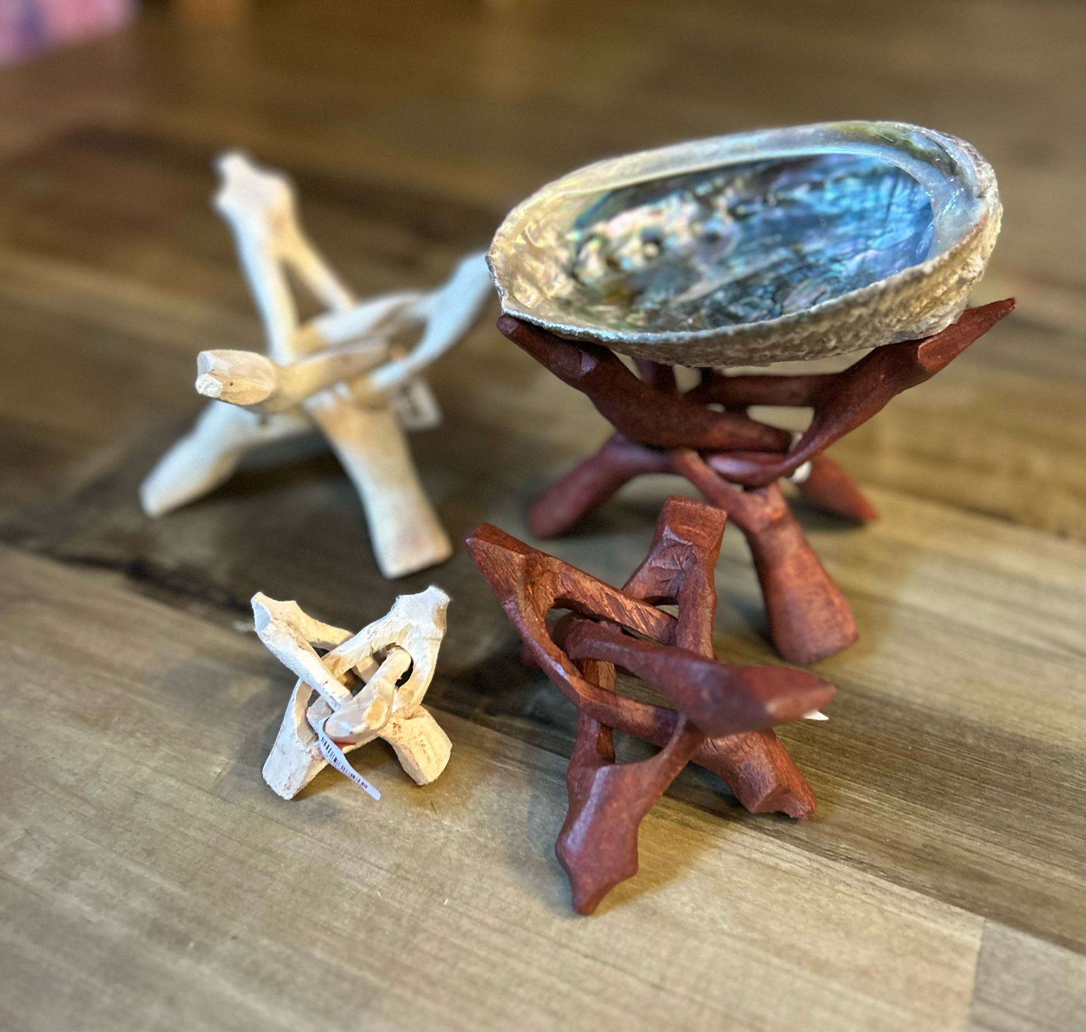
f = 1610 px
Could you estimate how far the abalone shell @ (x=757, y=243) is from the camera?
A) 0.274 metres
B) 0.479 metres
B) 0.479 metres
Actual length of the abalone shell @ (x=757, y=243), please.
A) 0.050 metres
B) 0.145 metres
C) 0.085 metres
B) 0.145 metres
